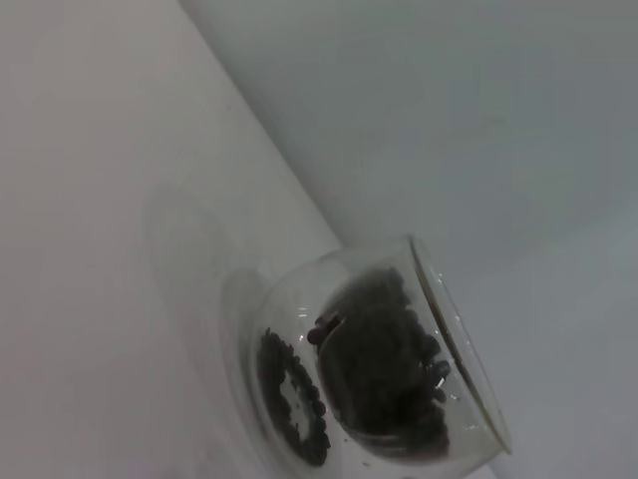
Distance of the point at x=306, y=231 from the lens in cm?
41.2 centimeters.
From where this photo was taken, how far away is the point at x=187, y=263 in cm?
22.4 centimeters.
Is the point at x=299, y=170 further away from the camera than the point at x=185, y=392? Answer yes or no.
Yes.
